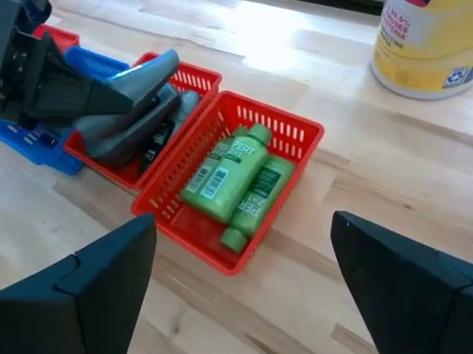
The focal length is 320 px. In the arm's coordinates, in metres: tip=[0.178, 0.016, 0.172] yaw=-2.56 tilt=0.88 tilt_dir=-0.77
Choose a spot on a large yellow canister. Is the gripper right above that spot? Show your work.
Large yellow canister: pixel (445, 49)
Spot straight below the gripper: (290, 301)
Gap right in the picture ≈ 0.157 m
Gap up in the picture ≈ 0.196 m
Picture right, in the arm's axes = (cos(yaw), sin(yaw)) = (cos(-2.56), sin(-2.56)) = (-0.836, -0.549)
Picture up, in the arm's axes = (-sin(yaw), cos(yaw)) = (0.549, -0.836)
Move = gap right * picture right + gap up * picture up = 0.157 * (-0.836, -0.549) + 0.196 * (0.549, -0.836) = (-0.024, -0.250) m
New position = tip + move = (0.178, 0.016) + (-0.024, -0.250) = (0.154, -0.234) m
Length of the move = sqrt((-0.024)^2 + (-0.250)^2) = 0.251 m
Lined up (within 0.02 m)? 0.251 >= 0.02, so no
